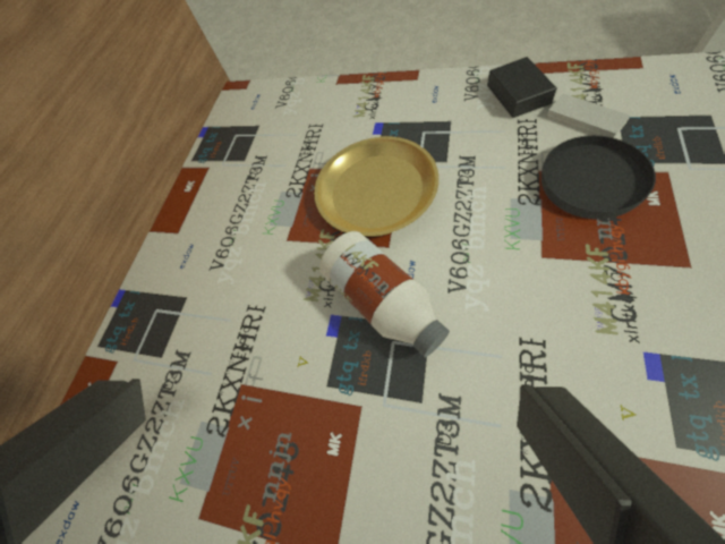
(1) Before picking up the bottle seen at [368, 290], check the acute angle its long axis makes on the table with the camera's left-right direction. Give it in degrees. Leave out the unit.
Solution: 48
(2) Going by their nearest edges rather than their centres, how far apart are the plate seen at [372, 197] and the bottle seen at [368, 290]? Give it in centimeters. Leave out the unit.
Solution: 1
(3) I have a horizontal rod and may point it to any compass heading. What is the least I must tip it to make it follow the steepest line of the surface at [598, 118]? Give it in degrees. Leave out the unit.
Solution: 0
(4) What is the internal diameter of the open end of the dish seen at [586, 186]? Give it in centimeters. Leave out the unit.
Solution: 10
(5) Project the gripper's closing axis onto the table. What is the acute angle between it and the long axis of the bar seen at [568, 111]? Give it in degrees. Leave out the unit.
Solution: 41
